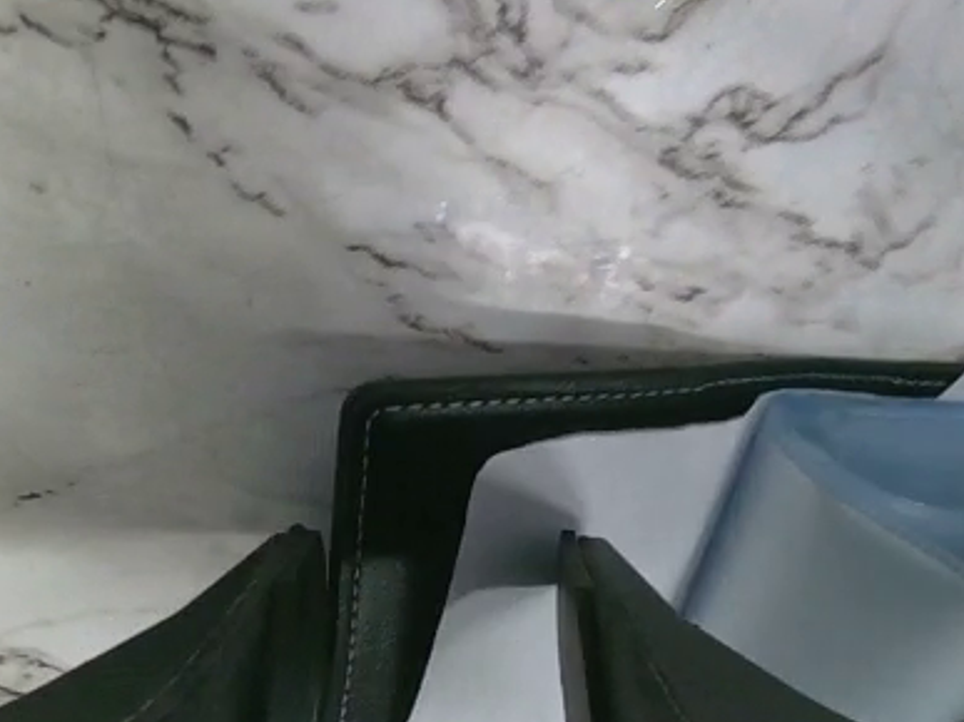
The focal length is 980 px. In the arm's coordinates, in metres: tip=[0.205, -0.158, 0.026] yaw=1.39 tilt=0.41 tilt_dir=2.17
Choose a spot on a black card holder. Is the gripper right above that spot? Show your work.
Black card holder: at (417, 439)
Going straight down, the gripper lands at: (439, 556)
Error right in the picture: about -0.002 m
Error up in the picture: about 0.021 m
Picture right, in the arm's axes = (cos(yaw), sin(yaw)) = (cos(1.39), sin(1.39)) = (0.180, 0.984)
Picture up, in the arm's axes = (-sin(yaw), cos(yaw)) = (-0.984, 0.180)
Move = error right * picture right + error up * picture up = -0.002 * (0.180, 0.984) + 0.021 * (-0.984, 0.180) = (-0.021, 0.002) m
Goal = tip + move = (0.205, -0.158) + (-0.021, 0.002) = (0.184, -0.156) m
Distance to move = sqrt((-0.021)^2 + 0.002^2) = 0.021 m
Lined up (within 0.02 m)? 0.021 >= 0.02, so no
